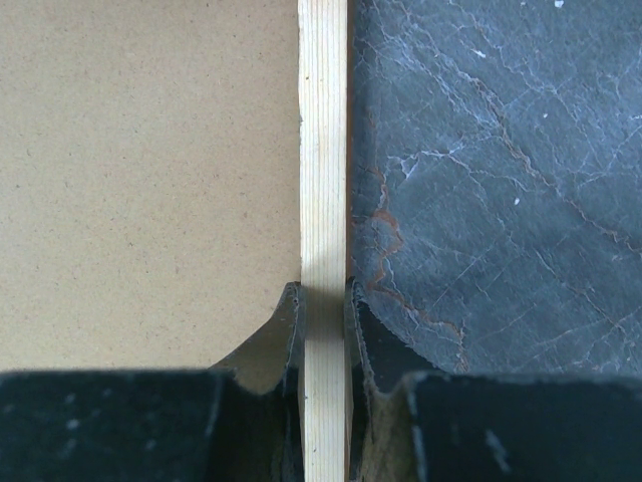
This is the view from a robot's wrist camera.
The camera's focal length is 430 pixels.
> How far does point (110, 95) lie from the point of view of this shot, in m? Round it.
roughly 0.15m
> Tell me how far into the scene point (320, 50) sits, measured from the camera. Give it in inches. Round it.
roughly 5in
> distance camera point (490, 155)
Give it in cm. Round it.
roughly 15cm
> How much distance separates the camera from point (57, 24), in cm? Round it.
roughly 15cm
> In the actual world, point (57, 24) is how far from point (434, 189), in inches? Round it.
roughly 5in
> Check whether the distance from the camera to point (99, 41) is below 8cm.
nope
